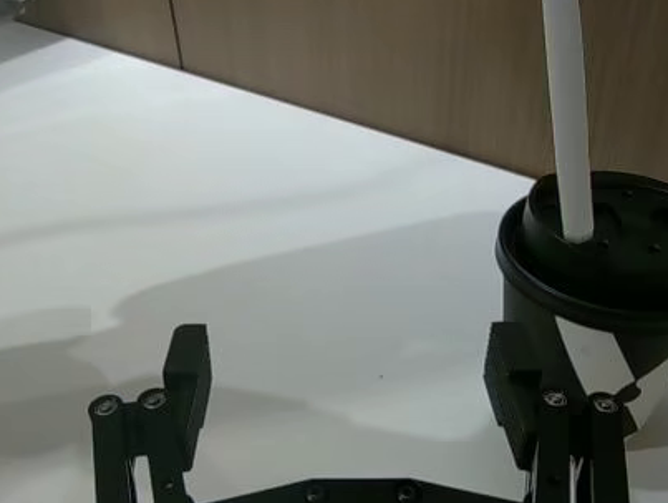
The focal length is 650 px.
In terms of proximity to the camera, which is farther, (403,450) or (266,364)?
(266,364)

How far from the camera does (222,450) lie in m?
0.310

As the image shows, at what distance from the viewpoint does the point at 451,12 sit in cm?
46.6

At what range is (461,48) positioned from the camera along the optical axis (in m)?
0.476

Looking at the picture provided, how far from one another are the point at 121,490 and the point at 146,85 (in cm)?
58.9

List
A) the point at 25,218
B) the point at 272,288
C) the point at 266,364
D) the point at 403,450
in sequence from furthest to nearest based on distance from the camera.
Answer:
1. the point at 25,218
2. the point at 272,288
3. the point at 266,364
4. the point at 403,450

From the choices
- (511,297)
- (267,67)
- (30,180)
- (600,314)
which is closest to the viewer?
(600,314)

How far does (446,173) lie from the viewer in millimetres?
505

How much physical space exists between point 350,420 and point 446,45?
0.293 meters

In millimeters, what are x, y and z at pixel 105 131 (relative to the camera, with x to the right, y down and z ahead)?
(-209, -109, 585)

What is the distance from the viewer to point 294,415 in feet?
1.072

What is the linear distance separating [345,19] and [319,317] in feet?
0.879

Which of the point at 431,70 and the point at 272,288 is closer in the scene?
the point at 272,288

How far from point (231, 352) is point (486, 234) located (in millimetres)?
191

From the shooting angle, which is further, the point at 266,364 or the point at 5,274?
the point at 5,274

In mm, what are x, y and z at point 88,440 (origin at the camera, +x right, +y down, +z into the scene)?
(-122, 94, 316)

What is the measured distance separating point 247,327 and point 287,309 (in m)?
0.027

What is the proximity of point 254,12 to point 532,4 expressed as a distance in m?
0.263

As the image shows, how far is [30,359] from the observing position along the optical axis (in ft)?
1.193

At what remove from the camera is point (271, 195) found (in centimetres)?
49.4

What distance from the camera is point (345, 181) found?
0.504m

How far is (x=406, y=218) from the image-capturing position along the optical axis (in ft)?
1.516

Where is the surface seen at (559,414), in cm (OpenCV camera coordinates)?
(5.0, 3.6, 14.7)
